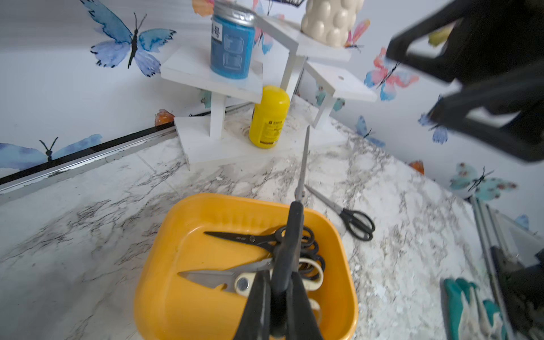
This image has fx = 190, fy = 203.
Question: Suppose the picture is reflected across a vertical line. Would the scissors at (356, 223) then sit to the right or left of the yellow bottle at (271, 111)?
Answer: left

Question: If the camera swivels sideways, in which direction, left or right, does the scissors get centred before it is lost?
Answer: right

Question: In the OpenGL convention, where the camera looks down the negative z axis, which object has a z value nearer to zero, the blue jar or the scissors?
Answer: the blue jar

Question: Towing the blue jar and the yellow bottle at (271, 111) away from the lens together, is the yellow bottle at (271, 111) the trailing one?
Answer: no

